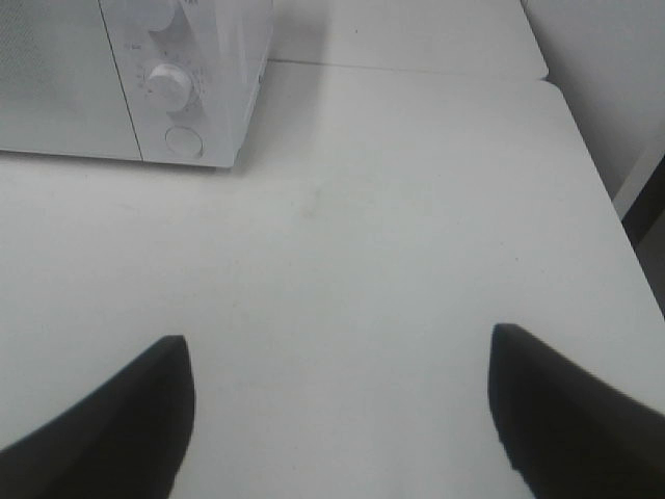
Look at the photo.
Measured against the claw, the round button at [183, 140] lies left.
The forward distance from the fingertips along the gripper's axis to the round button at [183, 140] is 397 millimetres.
